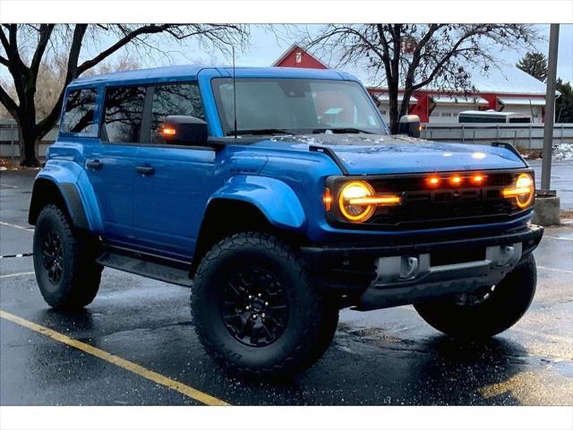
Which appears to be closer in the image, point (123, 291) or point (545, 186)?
point (123, 291)

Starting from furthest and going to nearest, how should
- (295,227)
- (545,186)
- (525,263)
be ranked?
(545,186) → (525,263) → (295,227)

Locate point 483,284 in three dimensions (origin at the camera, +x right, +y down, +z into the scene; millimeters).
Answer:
(1229, 434, 4871)

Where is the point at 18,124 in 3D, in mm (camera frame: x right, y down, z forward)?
(-9780, -3282, 28406)

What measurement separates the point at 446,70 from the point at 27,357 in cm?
2153

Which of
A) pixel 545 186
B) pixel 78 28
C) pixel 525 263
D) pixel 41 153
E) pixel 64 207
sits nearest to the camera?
pixel 525 263

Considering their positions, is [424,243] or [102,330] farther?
[102,330]

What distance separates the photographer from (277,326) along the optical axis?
472 centimetres

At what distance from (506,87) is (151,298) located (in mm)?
43699

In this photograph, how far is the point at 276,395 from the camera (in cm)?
463

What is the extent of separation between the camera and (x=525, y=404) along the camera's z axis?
14.8 ft

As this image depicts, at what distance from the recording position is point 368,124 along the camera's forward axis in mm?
6184

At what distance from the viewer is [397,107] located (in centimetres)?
2389

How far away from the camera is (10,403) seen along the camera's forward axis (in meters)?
4.53

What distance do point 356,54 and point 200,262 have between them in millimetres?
17541

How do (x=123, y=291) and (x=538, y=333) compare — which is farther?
(x=123, y=291)

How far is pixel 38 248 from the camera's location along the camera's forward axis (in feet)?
23.3

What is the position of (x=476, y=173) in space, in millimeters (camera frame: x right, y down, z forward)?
(1177, -257, 4816)

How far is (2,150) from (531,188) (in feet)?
97.4

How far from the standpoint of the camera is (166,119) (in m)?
5.32

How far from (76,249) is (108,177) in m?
0.75

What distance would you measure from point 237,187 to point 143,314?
228 centimetres

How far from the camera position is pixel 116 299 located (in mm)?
7359
